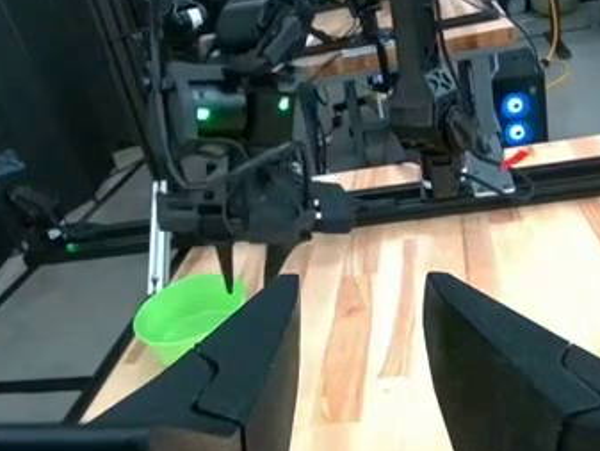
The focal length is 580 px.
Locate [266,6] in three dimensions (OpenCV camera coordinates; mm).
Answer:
(-28, -181, 475)

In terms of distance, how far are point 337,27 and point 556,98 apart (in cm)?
210.9

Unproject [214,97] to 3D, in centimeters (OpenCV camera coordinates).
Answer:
(-6.8, -10.2, 46.1)

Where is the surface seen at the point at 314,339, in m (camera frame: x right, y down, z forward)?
(0.015, 0.115, 0.591)

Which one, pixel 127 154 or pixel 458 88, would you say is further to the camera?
pixel 127 154

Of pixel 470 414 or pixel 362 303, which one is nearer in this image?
pixel 470 414

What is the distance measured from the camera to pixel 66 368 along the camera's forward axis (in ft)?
7.78

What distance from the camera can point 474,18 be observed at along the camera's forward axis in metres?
1.76

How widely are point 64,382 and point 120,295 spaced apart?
58.3 cm

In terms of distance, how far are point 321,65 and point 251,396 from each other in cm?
186.0

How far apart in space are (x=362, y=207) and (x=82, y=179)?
3.36m

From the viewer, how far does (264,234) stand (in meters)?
0.51

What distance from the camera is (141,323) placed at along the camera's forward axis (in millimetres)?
619

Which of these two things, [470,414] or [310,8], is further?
[310,8]

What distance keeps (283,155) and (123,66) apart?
32.7cm

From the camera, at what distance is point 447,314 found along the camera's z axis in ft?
0.30

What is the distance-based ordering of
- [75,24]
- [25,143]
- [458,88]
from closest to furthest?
1. [458,88]
2. [25,143]
3. [75,24]

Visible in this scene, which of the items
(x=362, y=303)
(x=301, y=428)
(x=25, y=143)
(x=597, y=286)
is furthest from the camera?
(x=25, y=143)

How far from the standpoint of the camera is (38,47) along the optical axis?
139.54 inches

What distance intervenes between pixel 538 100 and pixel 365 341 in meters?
2.14

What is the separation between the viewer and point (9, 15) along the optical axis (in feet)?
11.03

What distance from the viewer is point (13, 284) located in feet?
10.19

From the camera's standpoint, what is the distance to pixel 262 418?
0.07 metres
